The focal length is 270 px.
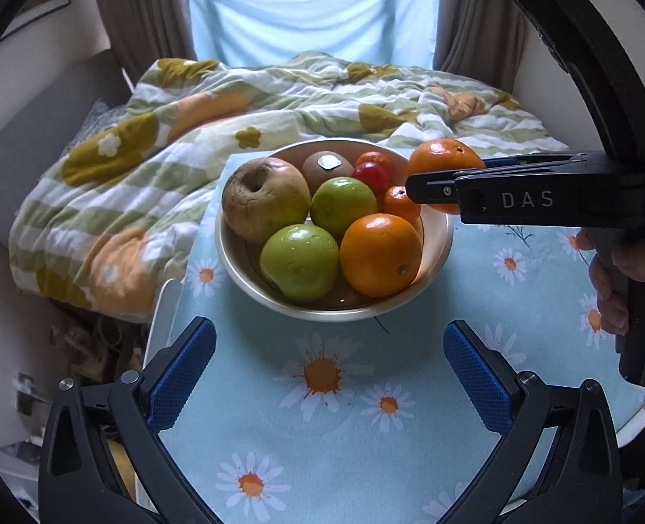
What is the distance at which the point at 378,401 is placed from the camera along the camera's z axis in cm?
16.4

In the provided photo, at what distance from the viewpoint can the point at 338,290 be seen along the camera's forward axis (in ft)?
0.638

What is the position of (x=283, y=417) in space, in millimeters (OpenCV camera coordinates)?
(-27, 106, 161)

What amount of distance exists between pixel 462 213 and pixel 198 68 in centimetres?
98.5

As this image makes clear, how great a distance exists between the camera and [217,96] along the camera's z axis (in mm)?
630

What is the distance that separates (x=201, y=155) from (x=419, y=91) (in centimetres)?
73.4

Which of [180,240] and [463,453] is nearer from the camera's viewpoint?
[463,453]

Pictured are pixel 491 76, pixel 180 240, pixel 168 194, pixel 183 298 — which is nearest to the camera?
pixel 183 298

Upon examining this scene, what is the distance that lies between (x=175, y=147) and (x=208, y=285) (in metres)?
0.539

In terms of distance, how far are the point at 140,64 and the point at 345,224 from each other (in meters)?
1.501

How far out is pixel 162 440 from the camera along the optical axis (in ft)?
0.477

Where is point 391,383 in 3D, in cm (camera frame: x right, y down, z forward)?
(4.7, 8.5, 17.0)

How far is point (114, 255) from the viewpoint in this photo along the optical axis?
47.2cm

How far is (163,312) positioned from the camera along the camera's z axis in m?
0.170

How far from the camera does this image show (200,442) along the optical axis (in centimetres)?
14.8

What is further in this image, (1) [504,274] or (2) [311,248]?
(1) [504,274]

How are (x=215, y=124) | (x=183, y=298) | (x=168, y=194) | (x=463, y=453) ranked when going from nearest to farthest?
(x=463, y=453) → (x=183, y=298) → (x=168, y=194) → (x=215, y=124)

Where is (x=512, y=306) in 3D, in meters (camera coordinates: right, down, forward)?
(0.164, 0.042, 0.191)

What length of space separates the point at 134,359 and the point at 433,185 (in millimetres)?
831

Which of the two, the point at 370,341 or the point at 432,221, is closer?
the point at 370,341

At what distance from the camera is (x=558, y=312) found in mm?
180

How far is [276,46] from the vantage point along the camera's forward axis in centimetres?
105.4

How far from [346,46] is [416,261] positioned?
1.430 m
